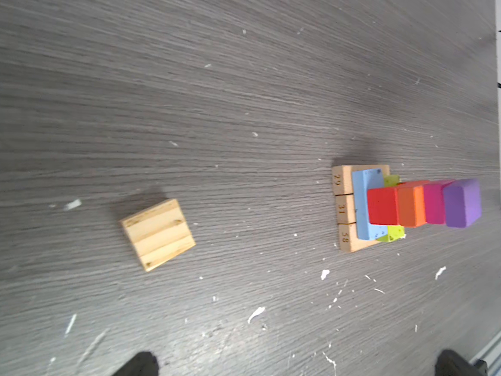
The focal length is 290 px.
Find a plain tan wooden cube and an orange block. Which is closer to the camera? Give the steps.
Plain tan wooden cube: at (158, 230), depth ≈ 16.2 cm
Orange block: at (409, 191), depth ≈ 22.7 cm
Compare the depths: 16.2 < 22.7
Answer: plain tan wooden cube
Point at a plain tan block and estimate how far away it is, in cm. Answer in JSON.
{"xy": [352, 243], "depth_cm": 26.9}
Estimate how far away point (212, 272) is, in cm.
19.7
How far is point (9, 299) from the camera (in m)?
0.134
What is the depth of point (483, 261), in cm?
51.9
